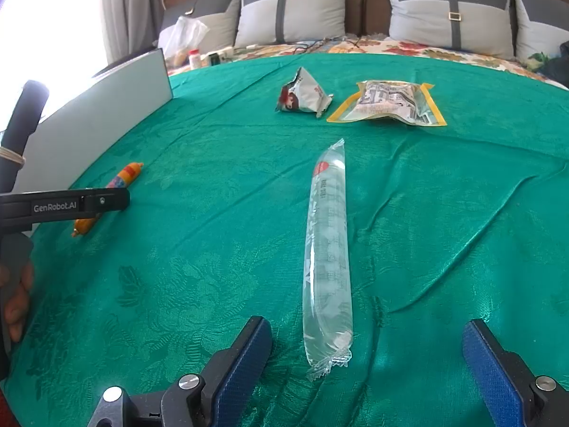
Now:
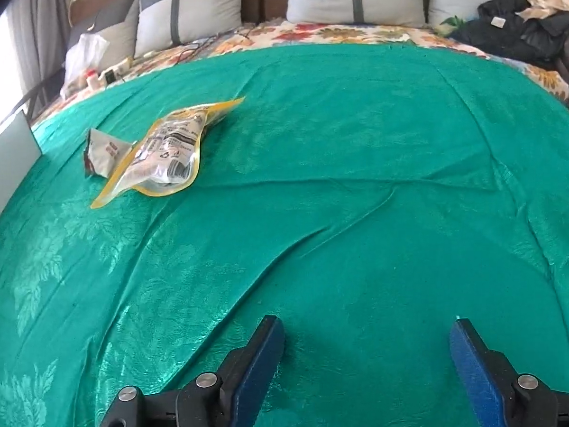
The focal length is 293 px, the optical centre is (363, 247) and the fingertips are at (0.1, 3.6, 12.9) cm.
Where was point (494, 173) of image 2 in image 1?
out of view
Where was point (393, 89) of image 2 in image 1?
[532, 106]
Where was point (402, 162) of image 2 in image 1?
[560, 151]
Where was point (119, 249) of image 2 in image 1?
[366, 158]
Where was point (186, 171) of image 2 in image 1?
[423, 119]
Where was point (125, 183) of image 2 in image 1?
[360, 115]
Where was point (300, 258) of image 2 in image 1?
[529, 188]
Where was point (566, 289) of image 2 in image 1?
out of view
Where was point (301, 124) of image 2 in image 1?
[485, 115]
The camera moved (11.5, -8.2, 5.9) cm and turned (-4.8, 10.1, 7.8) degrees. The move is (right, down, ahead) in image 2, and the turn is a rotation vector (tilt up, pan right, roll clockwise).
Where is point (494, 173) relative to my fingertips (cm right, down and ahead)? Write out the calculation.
In image 1: out of view, so can't triangulate
Depth ≈ 19.8 cm
Right of the camera ≈ 9.8 cm
Down from the camera ≈ -5.5 cm
Offset = (right, down, depth) − fingertips = (9.8, -5.5, 19.8) − (0.1, 3.6, 12.9) = (9.7, -9.1, 6.9) cm
Between the fingers? no
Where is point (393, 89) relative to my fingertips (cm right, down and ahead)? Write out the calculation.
In image 1: (532, 106)
Lens distortion: too large to triangulate
Depth ≈ 28.1 cm
Right of the camera ≈ 3.3 cm
Down from the camera ≈ -16.9 cm
Offset = (right, down, depth) − fingertips = (3.3, -16.9, 28.1) − (0.1, 3.6, 12.9) = (3.2, -20.5, 15.2) cm
Between the fingers? no
